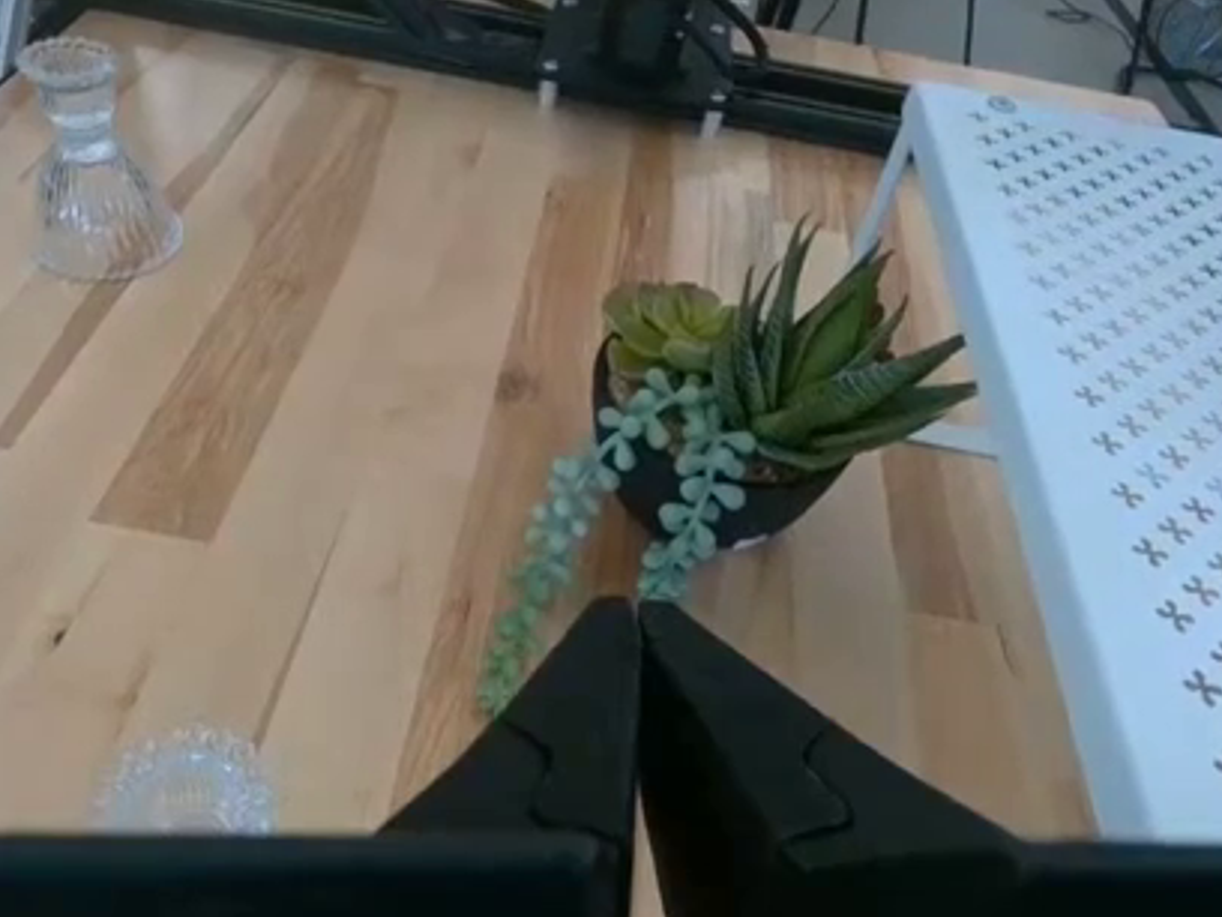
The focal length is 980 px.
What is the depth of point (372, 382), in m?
0.42
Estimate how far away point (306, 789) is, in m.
0.30
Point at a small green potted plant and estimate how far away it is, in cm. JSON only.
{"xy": [744, 394], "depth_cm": 32.5}
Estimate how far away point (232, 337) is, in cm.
43.0
